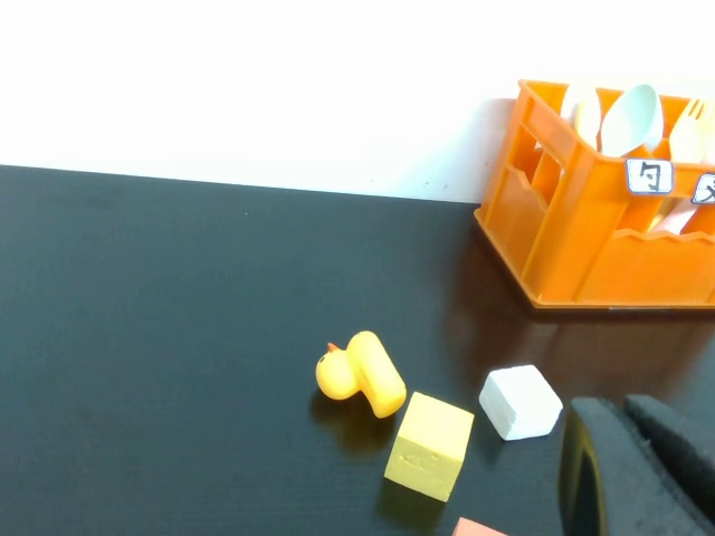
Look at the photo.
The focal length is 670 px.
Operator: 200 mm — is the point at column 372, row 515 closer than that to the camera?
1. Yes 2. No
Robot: 2
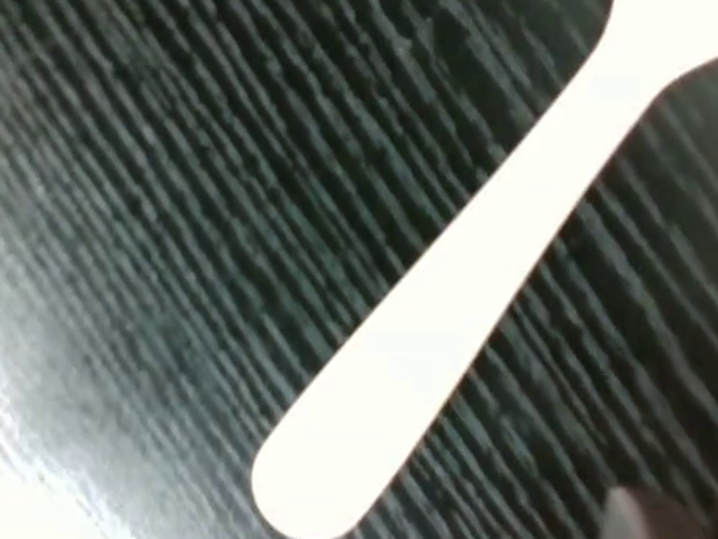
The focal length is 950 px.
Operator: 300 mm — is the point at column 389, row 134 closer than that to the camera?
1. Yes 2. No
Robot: 1
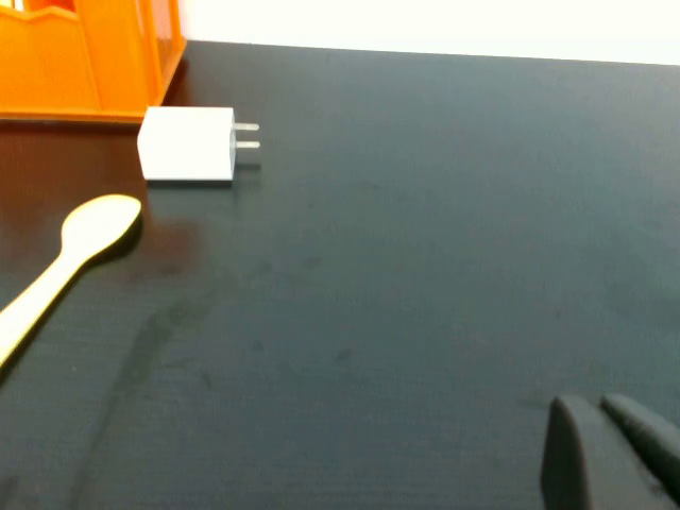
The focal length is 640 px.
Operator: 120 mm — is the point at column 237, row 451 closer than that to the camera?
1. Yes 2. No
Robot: 2
